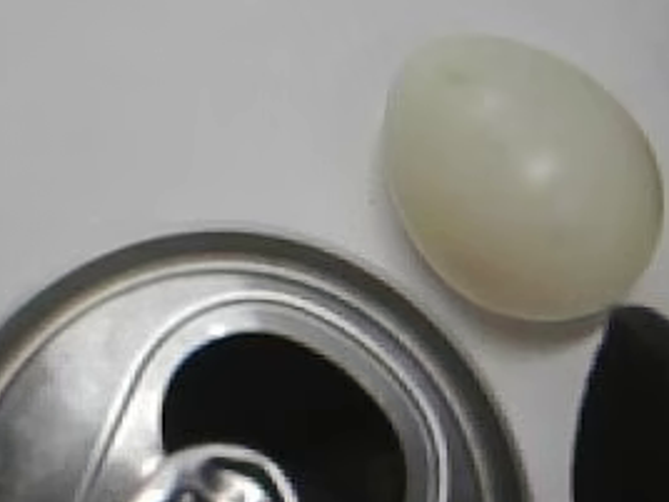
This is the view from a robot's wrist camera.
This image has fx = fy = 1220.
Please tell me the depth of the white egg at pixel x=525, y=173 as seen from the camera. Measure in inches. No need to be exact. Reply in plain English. The depth of the white egg at pixel x=525, y=173 is 8 inches.
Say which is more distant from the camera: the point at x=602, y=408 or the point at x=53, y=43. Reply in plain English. Comparing the point at x=53, y=43 and the point at x=602, y=408, the more distant object is the point at x=53, y=43.
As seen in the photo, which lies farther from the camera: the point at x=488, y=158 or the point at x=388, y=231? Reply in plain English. Of the point at x=488, y=158 and the point at x=388, y=231, the one sitting further away is the point at x=388, y=231.
